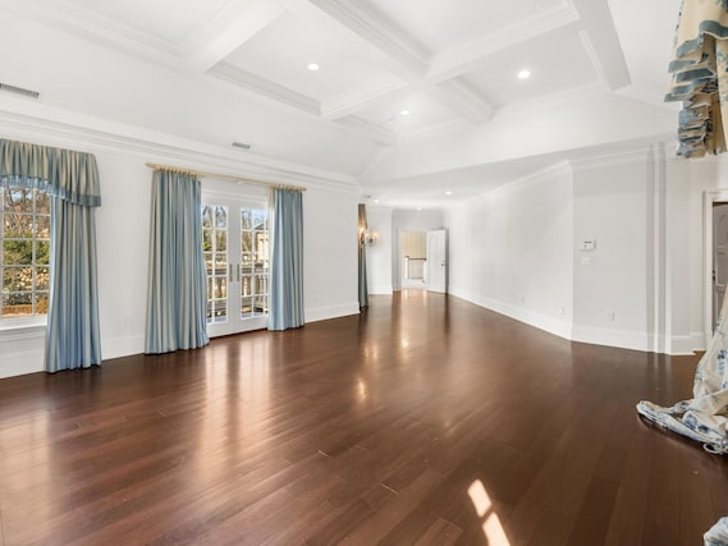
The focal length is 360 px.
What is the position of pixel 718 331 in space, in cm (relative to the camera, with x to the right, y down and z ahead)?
(275, 46, 285)

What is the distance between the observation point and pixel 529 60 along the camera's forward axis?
4.01 m

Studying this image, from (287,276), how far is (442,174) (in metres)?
3.37

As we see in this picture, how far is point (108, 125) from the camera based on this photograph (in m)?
4.36

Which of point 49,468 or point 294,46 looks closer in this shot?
point 49,468

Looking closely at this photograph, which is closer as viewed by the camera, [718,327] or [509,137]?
[718,327]

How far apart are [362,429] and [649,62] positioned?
433 cm

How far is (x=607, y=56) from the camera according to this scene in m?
3.68

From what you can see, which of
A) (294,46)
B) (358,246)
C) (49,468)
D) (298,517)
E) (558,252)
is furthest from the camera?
(358,246)

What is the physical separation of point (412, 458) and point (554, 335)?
14.8ft

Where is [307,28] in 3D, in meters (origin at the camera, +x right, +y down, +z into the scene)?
(-0.54, -2.34, 3.46)

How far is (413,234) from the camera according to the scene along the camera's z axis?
13846 millimetres

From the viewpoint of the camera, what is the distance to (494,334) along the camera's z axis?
5994 mm

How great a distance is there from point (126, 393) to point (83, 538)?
2.04 metres

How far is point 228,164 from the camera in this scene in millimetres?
5710

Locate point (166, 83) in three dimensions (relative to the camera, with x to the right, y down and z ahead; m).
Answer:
(-2.30, -2.21, 4.19)

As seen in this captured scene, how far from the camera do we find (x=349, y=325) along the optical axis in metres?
6.81

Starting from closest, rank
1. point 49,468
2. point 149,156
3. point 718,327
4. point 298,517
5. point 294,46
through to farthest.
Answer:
point 298,517
point 49,468
point 718,327
point 294,46
point 149,156

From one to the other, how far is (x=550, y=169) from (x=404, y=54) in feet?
11.9

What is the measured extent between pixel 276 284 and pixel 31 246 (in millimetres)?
3259

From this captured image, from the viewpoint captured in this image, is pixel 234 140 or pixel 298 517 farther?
pixel 234 140

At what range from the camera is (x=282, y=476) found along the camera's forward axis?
218 cm

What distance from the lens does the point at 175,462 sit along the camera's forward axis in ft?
7.61
